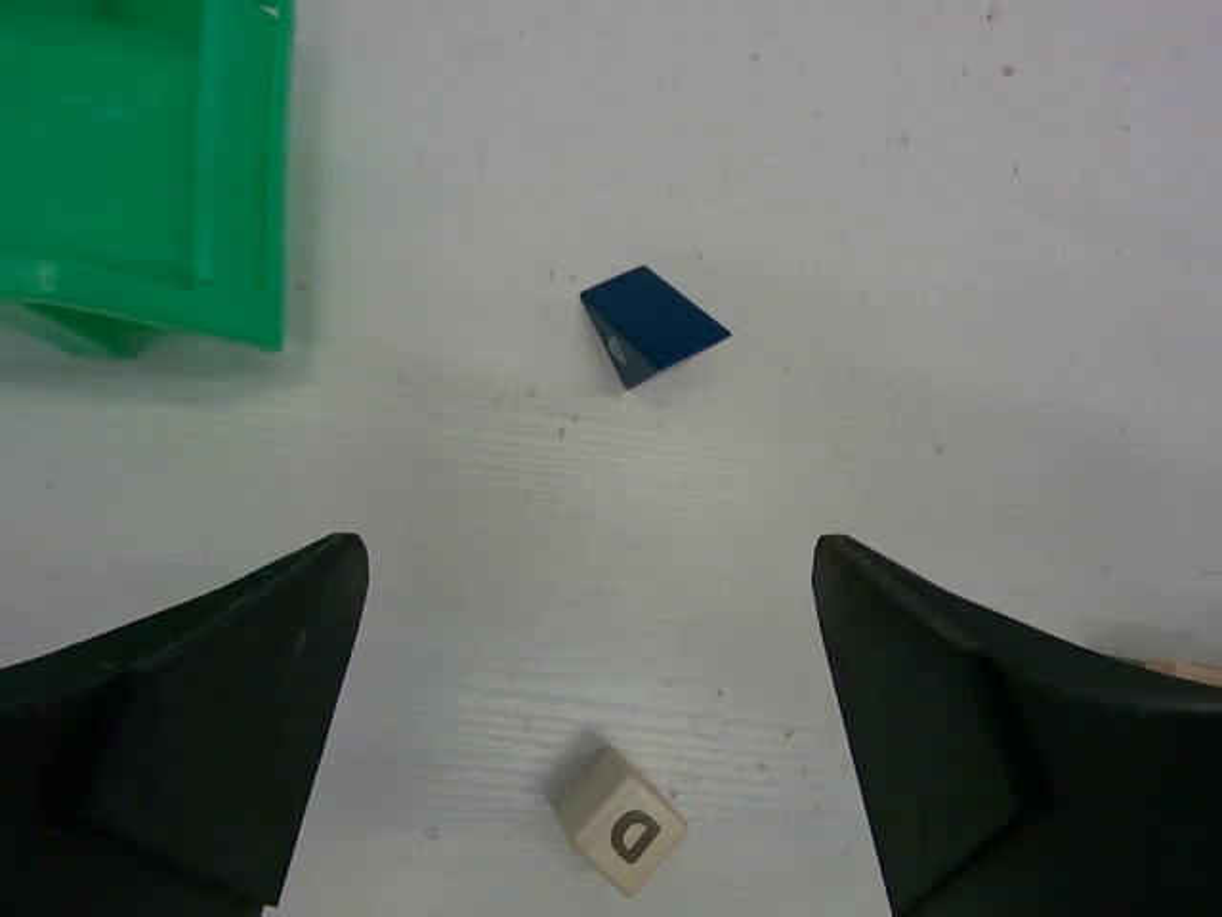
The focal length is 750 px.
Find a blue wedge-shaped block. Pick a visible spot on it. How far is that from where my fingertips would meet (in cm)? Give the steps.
Where the fingertips would meet: at (581, 587), depth ≈ 14.8 cm
Blue wedge-shaped block: at (646, 323), depth ≈ 25.9 cm
Forward = object depth - fingertip depth = 25.9 - 14.8 = 11.1 cm
Right of the fingertips ≈ 1.6 cm
Down from the fingertips ≈ -7.3 cm
Straight-line distance = √(forward² + right² + down²) = √(11.1² + 1.6² + (-7.3)²) = 13.4 cm
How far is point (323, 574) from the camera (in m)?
0.130
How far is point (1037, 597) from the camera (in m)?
0.326
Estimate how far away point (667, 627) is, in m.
0.278
